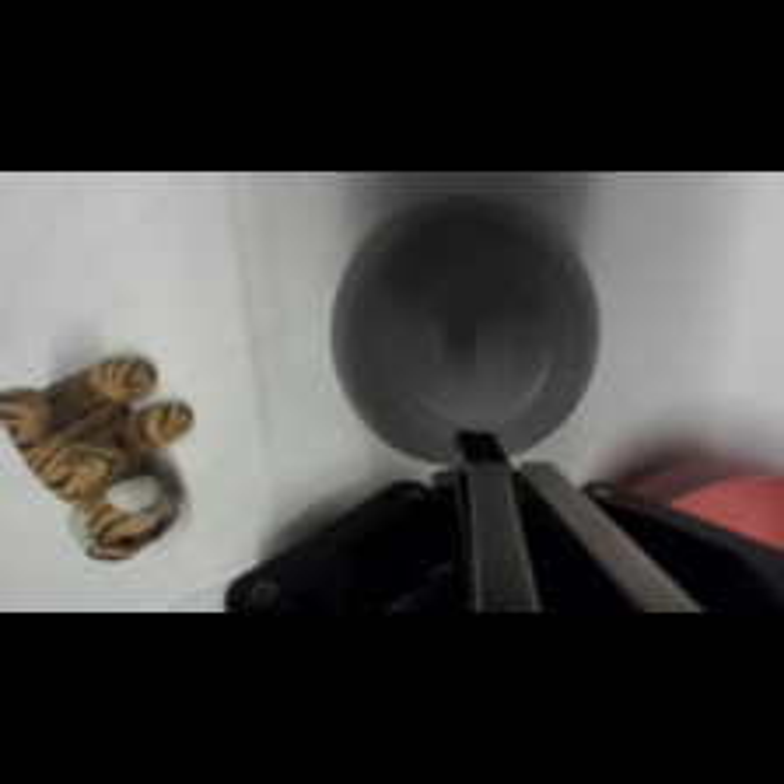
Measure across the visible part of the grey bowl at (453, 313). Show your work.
Real span ≈ 15.0 cm
Edge pixels: (334, 332), (596, 332)
Span in the image = 596 − 334 = 262 px
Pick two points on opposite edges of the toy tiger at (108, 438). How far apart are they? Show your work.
Real span ≈ 11.9 cm
Edge pixels: (68, 378), (167, 527)
Span in the image = √((167 − 68)² + (527 − 378)²) = 179 px
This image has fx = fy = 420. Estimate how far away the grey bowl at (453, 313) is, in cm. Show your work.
Distance = focal length × real span ÷ span in the image = 420 × 15.0 ÷ 262 = 24.0 cm
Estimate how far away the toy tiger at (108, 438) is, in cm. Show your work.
Distance = focal length × real span ÷ span in the image = 420 × 11.9 ÷ 179 = 27.9 cm
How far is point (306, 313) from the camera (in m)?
0.285
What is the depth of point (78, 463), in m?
0.248
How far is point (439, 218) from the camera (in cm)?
22.3
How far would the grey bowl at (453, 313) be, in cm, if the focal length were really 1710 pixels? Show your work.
Distance = focal length × real span ÷ span in the image = 1710 × 15.0 ÷ 262 = 97.9 cm
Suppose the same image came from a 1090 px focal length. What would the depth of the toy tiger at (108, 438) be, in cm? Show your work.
Distance = focal length × real span ÷ span in the image = 1090 × 11.9 ÷ 179 = 72.5 cm
